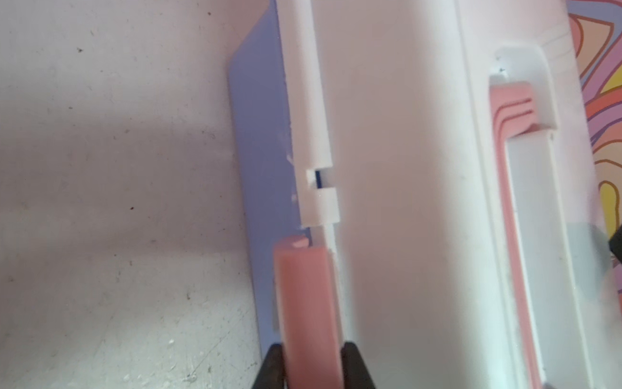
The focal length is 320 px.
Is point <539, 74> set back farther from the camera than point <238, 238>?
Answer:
no
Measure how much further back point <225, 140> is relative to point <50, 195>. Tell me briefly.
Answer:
Point <225, 140> sits 4.8 centimetres further back.
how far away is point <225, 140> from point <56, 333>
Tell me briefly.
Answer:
Roughly 10.8 centimetres.
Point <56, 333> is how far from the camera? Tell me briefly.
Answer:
Looks like 12.7 centimetres.
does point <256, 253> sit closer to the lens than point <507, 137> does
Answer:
no
